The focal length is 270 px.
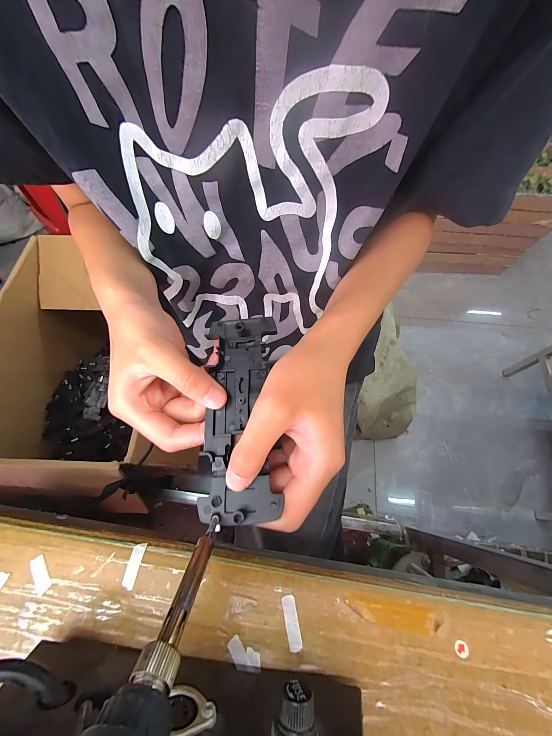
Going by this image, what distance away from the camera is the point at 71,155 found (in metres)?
0.184

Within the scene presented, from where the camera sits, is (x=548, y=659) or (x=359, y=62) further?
(x=359, y=62)

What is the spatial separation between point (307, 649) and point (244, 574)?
0.040 m

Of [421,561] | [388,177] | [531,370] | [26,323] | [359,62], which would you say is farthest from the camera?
[531,370]

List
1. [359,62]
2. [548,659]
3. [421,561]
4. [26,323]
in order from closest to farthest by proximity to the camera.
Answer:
[548,659], [359,62], [421,561], [26,323]

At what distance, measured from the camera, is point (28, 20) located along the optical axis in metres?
0.141

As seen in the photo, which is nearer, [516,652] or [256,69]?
[516,652]

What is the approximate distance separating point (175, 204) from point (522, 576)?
21.82 inches

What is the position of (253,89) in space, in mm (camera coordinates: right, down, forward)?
(-13, -161, 159)

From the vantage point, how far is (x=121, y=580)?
136mm

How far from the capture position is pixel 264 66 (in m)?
0.150

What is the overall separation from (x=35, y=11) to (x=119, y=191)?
0.084 meters

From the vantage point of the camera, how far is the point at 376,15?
130mm

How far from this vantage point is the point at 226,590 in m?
0.134

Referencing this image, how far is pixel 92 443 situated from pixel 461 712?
919 mm

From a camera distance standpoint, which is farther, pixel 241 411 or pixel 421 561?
pixel 421 561

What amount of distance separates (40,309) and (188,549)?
951mm

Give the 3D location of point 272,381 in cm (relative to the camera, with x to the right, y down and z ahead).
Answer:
(-0.2, 0.8, 15.2)

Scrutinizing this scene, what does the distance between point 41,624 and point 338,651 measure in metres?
0.139

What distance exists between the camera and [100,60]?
15.1 centimetres

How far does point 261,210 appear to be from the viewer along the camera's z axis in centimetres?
22.3

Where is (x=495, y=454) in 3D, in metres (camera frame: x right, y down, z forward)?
(0.737, 0.292, 0.924)

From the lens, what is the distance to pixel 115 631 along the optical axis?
0.419 ft
